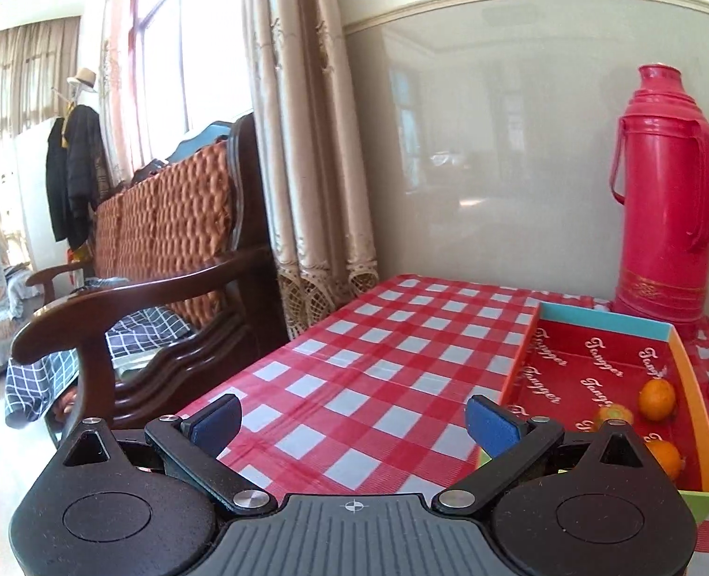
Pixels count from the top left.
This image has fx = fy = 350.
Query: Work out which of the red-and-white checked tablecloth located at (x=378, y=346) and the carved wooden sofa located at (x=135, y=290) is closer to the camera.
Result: The red-and-white checked tablecloth is the nearer one.
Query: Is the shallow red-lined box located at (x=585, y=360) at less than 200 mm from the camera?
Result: No.
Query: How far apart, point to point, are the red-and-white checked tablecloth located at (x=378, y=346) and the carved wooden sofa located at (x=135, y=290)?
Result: My estimate is 414 mm.
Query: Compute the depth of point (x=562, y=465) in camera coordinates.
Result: I'd say 76 mm.
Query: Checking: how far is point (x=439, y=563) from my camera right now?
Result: The depth is 41 mm.
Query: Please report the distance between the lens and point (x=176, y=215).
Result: Maybe 905 mm.
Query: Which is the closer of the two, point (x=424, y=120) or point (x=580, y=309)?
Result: It's point (x=580, y=309).
